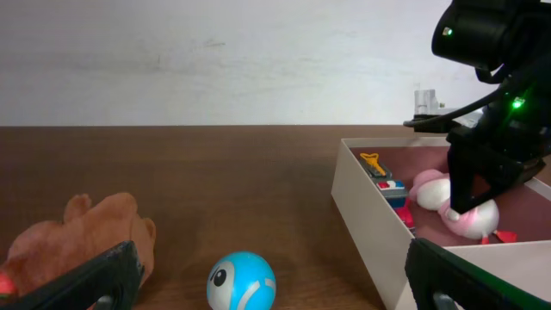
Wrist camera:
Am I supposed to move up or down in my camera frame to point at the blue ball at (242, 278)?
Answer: Down
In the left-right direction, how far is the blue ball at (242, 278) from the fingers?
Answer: Left: 26 mm
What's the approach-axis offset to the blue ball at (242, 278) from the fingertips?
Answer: 84 mm
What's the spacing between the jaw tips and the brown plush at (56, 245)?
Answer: 220 mm
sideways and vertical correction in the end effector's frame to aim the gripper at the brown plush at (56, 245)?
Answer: Left: 176 mm and down: 91 mm
